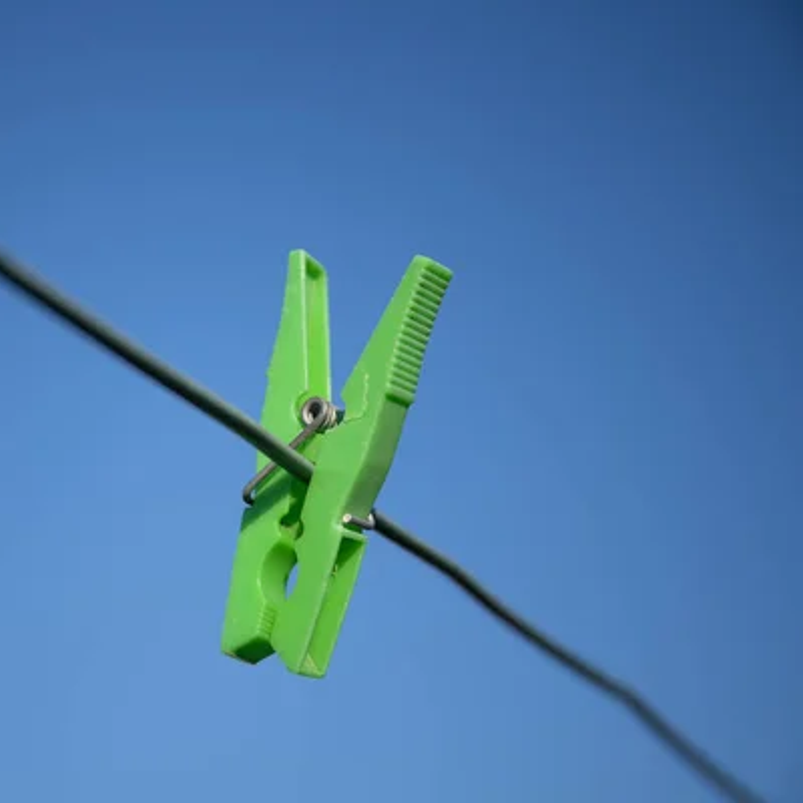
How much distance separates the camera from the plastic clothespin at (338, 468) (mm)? 291 millimetres
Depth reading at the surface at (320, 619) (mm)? 289 millimetres
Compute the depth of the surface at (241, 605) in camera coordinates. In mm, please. 310 millimetres
